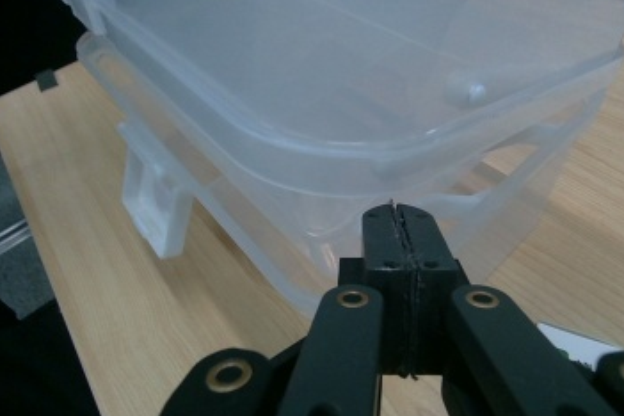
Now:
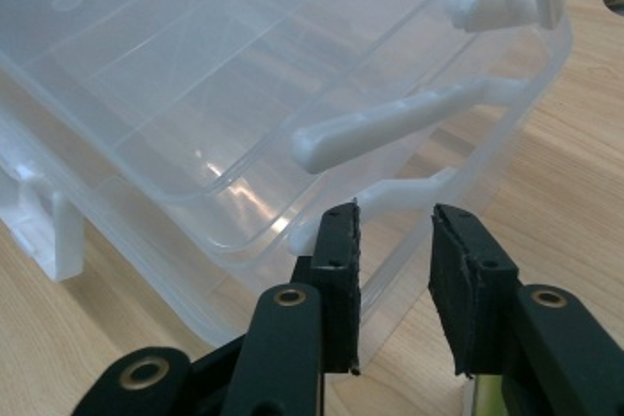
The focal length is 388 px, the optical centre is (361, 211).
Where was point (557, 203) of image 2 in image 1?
[596, 238]
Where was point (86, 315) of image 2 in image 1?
[177, 286]
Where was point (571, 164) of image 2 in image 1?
[614, 205]
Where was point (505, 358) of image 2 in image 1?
on the gripper
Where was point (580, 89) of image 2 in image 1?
out of view
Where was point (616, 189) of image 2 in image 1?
out of view
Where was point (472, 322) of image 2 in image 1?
on the gripper
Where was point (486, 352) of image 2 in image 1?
on the gripper
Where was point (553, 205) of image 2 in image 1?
[593, 239]
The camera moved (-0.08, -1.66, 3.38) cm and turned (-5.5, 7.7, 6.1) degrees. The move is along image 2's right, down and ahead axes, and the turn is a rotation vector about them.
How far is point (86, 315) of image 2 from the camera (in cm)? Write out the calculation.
Match in image 1: (177, 286)
Lens distortion: small
Without the rotation = (177, 286) rotated by (5.5, -7.7, -6.1) degrees = (120, 275)
Parallax in y = 275 − 315 = -40 px
Pixels from centre = 275 − 211 = 64 px
Depth = (focal length × move down − pixels from centre × move ahead) / parallax = (388 × (-1.66) − 64 × 3.38) / (-40) = (-644.08 − 216.32) / (-40) = -860.4 / (-40) = 21.5 cm
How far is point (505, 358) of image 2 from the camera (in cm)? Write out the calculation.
Match in image 1: it moves with the camera, so can't triangulate
Depth by eye ≈ 7.4 cm
